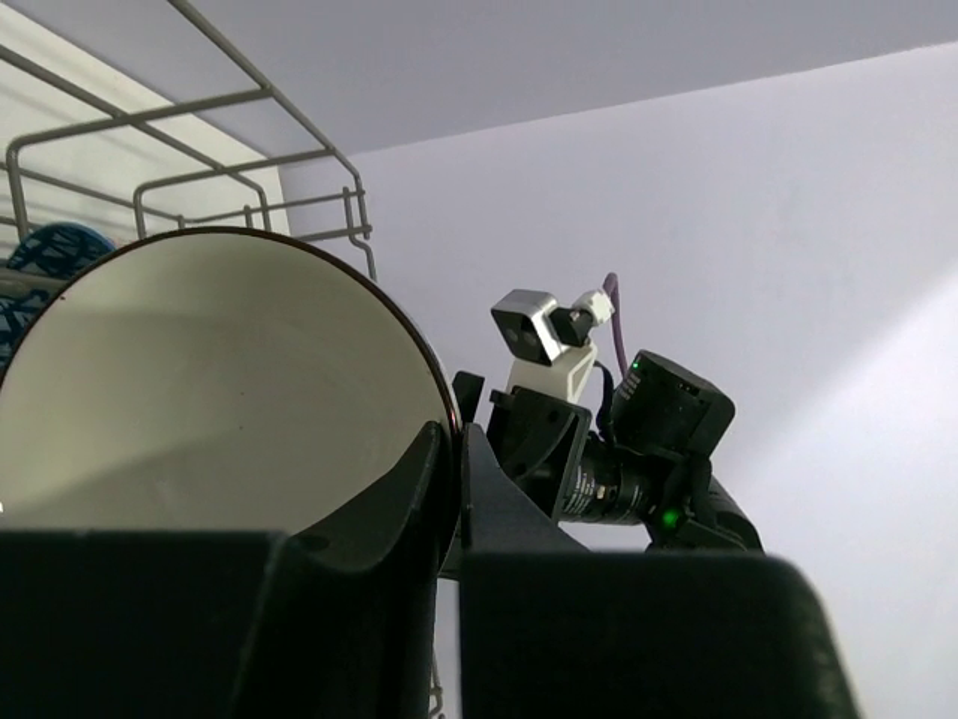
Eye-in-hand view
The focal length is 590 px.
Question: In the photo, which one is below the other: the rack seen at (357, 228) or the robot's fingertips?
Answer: the robot's fingertips

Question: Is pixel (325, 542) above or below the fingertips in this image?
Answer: below

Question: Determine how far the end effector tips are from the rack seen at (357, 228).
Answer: 28.7 centimetres

